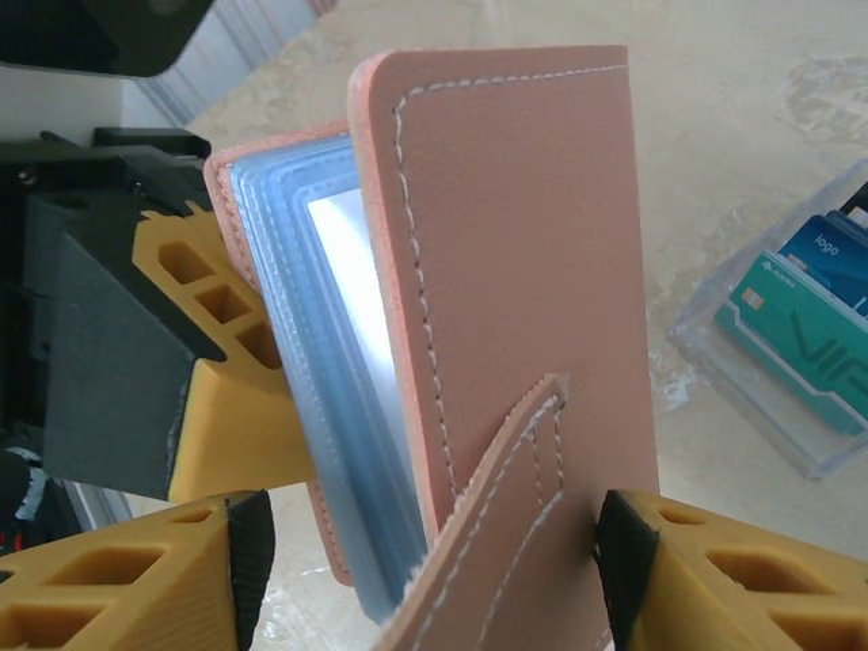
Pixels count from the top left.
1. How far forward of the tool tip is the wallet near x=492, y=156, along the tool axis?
0.5 centimetres
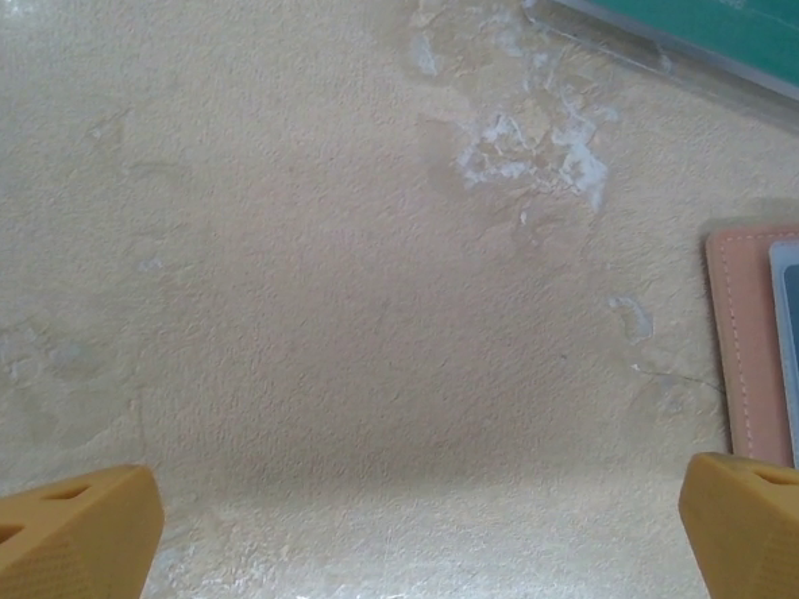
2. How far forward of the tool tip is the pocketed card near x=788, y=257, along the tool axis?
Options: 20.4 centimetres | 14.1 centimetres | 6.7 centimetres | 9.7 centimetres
6.7 centimetres
